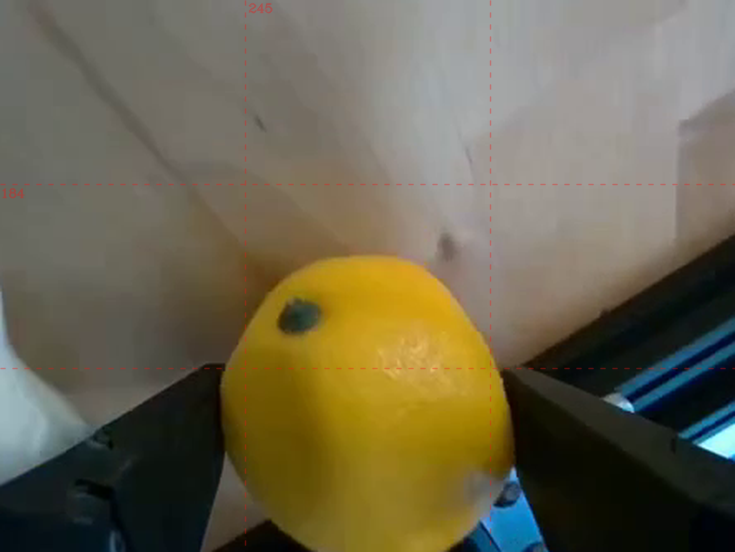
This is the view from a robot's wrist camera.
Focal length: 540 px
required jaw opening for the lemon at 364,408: 4.7cm.
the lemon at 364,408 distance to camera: 7.9cm.
